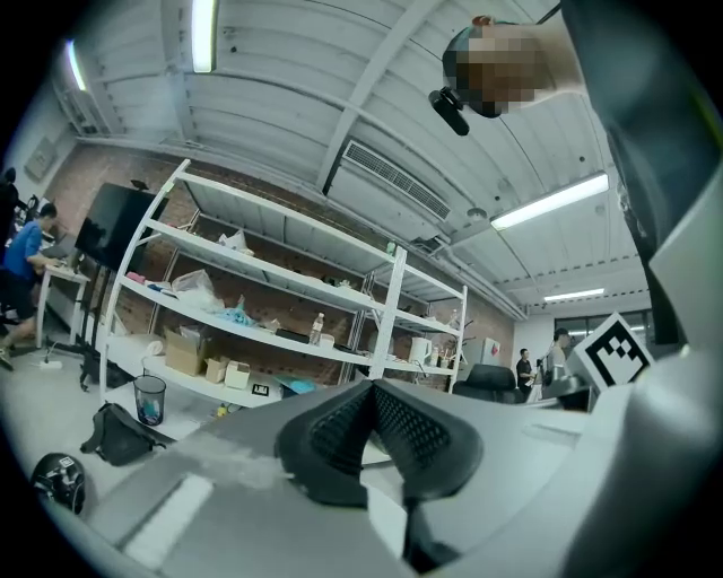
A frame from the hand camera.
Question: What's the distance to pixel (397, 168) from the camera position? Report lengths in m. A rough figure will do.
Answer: 1.3

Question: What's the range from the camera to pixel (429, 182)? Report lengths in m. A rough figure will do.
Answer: 1.6

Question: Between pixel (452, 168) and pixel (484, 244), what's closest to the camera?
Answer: pixel (452, 168)

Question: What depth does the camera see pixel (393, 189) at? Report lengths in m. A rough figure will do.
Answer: 1.5

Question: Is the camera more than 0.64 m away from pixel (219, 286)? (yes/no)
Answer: Yes

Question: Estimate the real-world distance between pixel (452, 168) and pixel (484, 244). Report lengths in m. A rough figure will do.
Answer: 1.3

